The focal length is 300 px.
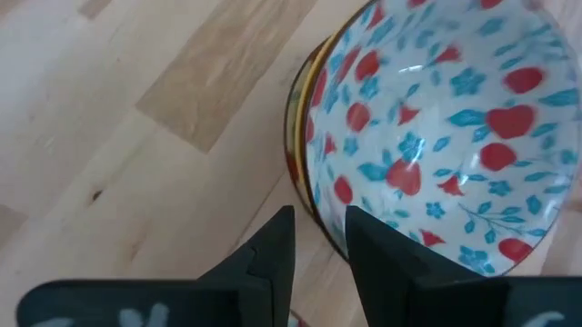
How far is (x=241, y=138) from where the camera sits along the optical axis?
17.5cm

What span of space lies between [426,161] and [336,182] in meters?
0.055

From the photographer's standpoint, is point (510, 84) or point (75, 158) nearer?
point (510, 84)

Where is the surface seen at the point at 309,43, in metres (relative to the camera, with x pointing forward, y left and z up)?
(0.193, -0.011, 0.081)

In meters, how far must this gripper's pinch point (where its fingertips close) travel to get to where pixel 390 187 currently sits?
0.049

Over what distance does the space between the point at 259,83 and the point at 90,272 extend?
137 millimetres

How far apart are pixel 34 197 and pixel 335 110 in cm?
15.2

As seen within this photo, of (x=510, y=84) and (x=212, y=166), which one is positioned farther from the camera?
(x=212, y=166)

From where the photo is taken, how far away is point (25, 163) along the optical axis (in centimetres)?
14.4

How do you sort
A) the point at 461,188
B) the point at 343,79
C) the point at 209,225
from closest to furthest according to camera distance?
the point at 343,79 → the point at 461,188 → the point at 209,225

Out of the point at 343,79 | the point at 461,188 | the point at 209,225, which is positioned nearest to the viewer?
the point at 343,79

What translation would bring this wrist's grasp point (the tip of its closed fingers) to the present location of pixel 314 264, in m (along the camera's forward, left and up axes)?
(0.072, -0.002, -0.042)

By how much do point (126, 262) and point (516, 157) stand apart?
197 mm

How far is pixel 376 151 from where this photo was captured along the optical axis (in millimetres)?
140

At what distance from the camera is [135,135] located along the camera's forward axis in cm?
15.9

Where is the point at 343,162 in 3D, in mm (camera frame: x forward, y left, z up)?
(130, -22, 2)

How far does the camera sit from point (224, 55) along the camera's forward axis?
17.7 cm

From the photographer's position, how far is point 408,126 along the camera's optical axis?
14.7 centimetres

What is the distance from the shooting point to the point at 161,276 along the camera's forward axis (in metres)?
0.157

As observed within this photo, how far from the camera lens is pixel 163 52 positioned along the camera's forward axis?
167 millimetres

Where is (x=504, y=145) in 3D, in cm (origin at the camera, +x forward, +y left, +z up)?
(13.7, -9.8, 1.0)

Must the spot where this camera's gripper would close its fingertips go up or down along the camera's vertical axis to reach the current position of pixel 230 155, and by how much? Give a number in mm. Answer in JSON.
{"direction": "up", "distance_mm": 25}

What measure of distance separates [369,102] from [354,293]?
122 mm

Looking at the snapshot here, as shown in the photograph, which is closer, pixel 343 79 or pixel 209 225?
pixel 343 79

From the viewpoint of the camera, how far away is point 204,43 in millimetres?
174

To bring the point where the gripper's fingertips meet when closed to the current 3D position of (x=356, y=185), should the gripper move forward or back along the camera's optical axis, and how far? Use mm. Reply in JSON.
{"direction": "forward", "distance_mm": 24}

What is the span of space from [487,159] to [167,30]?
183 millimetres
